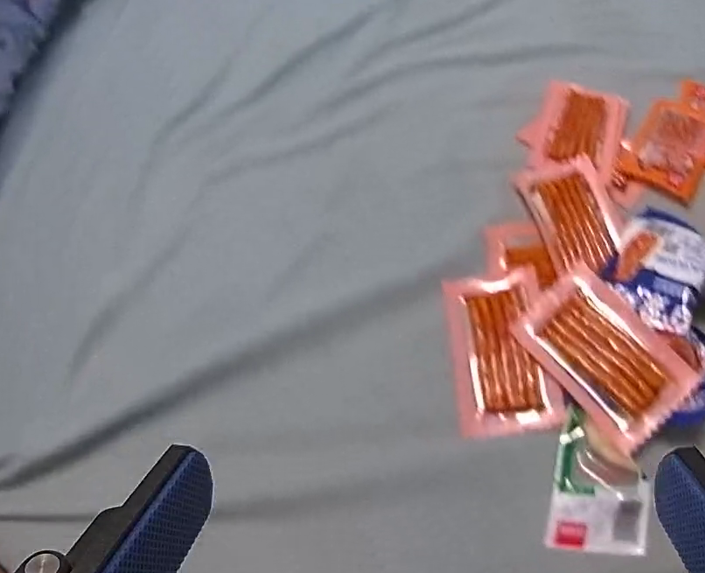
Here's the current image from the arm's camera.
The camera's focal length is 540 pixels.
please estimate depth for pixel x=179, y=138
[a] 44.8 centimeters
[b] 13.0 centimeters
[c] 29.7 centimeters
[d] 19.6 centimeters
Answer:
a
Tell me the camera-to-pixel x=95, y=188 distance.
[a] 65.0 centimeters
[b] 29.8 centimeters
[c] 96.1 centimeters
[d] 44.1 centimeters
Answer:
d
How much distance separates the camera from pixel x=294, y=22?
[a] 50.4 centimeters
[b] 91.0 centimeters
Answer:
a
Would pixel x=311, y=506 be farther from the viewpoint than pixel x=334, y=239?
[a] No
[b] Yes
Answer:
a
